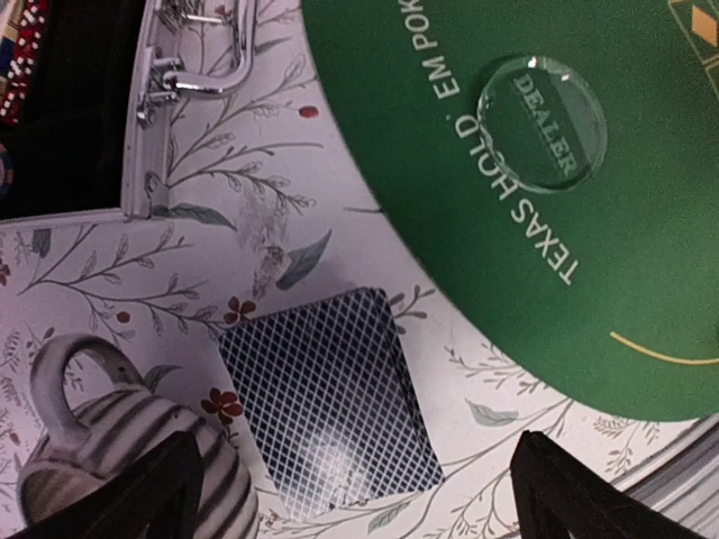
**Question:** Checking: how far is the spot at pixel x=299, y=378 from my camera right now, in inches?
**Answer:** It's 5.3 inches away.

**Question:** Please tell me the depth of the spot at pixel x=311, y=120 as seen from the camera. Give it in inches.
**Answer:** Its depth is about 6.0 inches.

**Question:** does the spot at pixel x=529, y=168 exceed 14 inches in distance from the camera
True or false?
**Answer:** false

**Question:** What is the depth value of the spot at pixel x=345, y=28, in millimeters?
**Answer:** I'd estimate 146 millimeters.

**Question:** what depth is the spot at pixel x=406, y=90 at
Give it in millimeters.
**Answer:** It's roughly 148 millimeters from the lens.

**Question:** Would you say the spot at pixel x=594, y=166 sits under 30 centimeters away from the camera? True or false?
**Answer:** true

